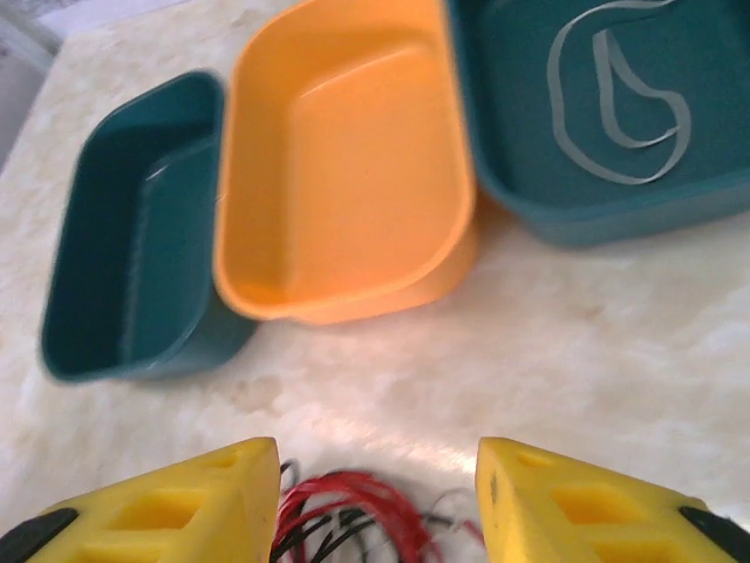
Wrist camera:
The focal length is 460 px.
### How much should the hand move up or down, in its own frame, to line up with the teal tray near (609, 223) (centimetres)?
Seen from the wrist camera, the teal tray near (609, 223) sits off the gripper axis vertically, at 0.6 centimetres up.

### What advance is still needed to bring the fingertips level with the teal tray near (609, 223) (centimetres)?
The fingertips would come level with the teal tray near (609, 223) after a forward move of 13.6 centimetres.

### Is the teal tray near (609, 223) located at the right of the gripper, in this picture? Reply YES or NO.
YES.

